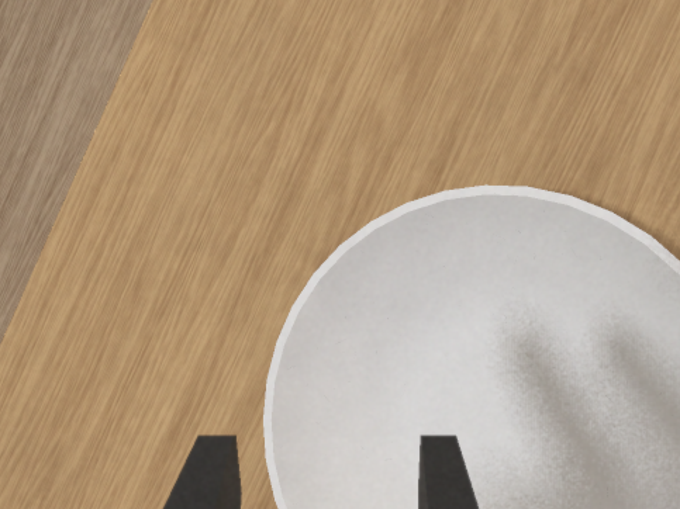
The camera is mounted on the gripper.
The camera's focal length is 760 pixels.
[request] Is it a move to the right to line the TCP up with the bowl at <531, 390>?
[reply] yes
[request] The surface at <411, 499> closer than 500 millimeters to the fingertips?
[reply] yes
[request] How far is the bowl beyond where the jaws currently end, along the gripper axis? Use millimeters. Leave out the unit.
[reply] 143
